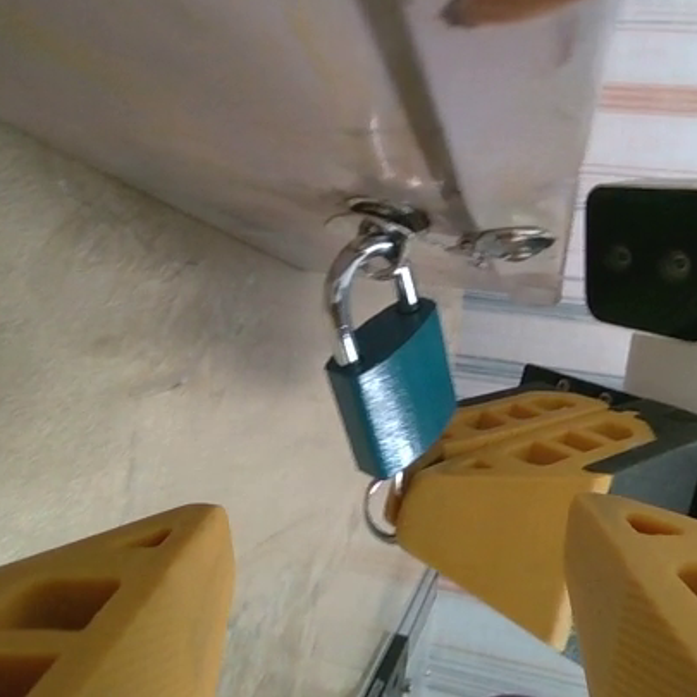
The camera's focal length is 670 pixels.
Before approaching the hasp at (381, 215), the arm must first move 0.2 centimetres to the left and 3.1 centimetres up.
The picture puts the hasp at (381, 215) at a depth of 11.8 centimetres.
